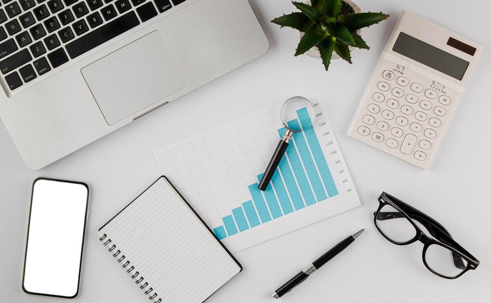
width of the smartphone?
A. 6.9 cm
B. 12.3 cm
A.
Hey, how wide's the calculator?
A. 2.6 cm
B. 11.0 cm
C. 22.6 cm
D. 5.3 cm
B.
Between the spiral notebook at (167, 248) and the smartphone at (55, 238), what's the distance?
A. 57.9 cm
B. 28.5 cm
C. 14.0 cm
C.
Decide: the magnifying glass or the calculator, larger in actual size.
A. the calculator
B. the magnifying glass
A.
